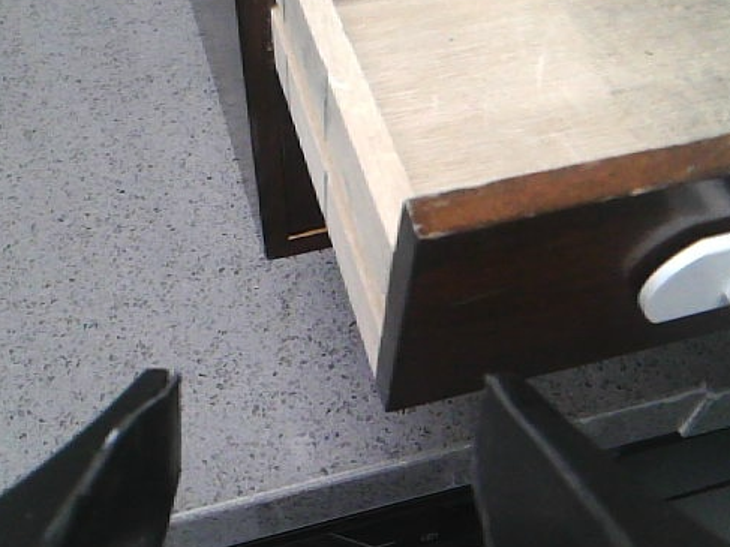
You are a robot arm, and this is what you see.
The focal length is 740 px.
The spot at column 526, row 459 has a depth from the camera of 9.6 centimeters.
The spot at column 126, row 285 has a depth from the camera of 34.9 centimeters.
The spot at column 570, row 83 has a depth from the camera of 26.4 centimeters.
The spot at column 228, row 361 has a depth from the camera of 32.8 centimeters.
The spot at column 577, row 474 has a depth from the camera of 8.7 centimeters.
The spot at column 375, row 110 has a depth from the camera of 17.5 centimeters.
